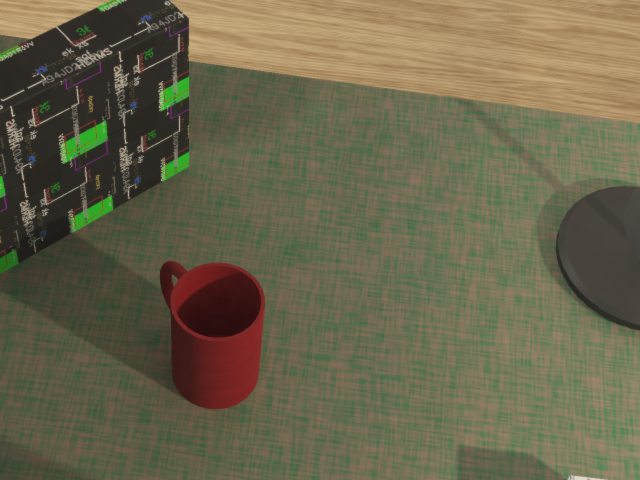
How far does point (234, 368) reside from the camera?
93.5 centimetres

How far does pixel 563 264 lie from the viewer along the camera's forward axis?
1078mm

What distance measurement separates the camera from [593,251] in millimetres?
1083

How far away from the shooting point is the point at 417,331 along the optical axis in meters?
1.04

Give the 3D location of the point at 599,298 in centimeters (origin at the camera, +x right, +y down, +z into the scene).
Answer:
(23.8, 5.0, 105.4)

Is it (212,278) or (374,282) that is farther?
(374,282)

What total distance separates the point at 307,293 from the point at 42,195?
235 mm

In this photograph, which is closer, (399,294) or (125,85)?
(125,85)

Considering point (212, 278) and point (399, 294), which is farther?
point (399, 294)

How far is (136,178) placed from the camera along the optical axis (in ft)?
3.54

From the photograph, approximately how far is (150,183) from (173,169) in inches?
1.00

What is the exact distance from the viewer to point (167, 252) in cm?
106.6

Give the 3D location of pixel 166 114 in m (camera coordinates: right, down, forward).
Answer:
(-0.130, -0.106, 1.046)

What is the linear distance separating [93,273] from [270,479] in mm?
240

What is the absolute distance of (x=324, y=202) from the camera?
43.84 inches

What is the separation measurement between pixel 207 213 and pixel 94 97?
0.572ft

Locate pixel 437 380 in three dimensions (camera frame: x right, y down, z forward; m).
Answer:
(0.096, 0.115, 1.012)

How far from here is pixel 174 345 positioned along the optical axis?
36.99 inches

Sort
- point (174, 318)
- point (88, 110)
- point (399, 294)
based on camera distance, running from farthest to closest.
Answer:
1. point (399, 294)
2. point (88, 110)
3. point (174, 318)

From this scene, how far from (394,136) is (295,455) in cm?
34.8

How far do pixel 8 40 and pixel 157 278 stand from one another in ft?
1.04

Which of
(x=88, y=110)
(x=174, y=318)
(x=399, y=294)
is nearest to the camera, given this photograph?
(x=174, y=318)

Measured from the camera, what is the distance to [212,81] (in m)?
1.19
